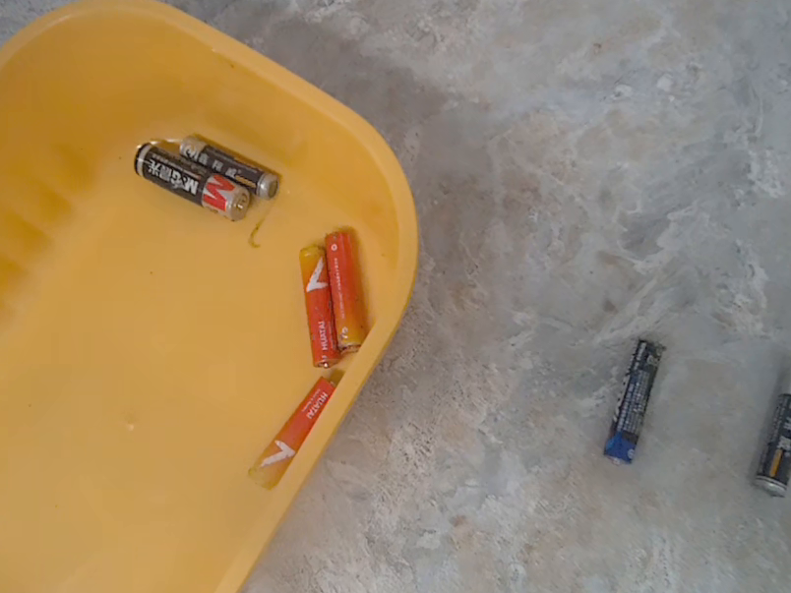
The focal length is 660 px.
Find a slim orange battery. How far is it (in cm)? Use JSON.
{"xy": [315, 282], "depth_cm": 26.1}
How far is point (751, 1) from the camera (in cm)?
27.3
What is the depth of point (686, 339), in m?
0.249
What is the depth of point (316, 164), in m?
0.252
